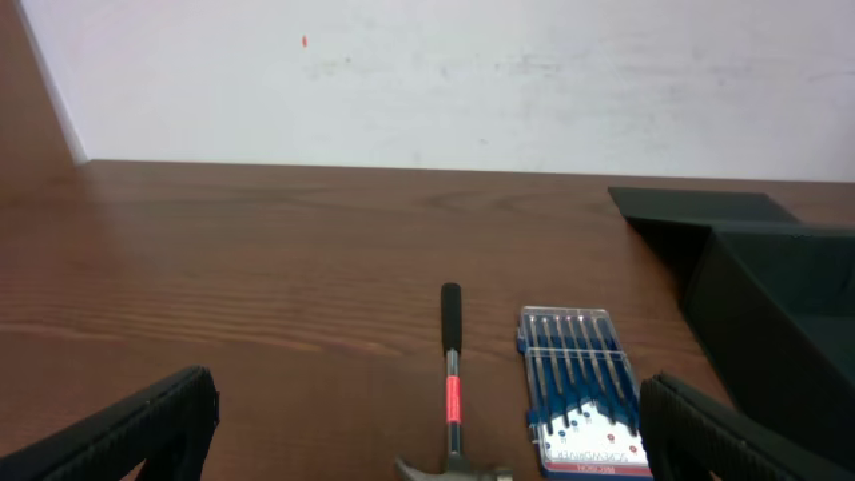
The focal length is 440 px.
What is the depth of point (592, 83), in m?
0.53
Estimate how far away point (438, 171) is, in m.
0.61
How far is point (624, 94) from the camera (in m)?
0.54
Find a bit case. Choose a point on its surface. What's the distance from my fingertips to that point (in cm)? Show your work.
Where the fingertips would meet: at (426, 394), depth: about 9.5 cm
Bit case: at (583, 389), depth: about 28.7 cm
Ahead = object depth - fingertip depth = 28.7 - 9.5 = 19.2 cm
Right of the fingertips: about 10.2 cm
Down from the fingertips: about 6.5 cm
Distance = sqrt(ahead^2 + right^2 + down^2) = sqrt(19.2^2 + 10.2^2 + 6.5^2) = 22.7 cm
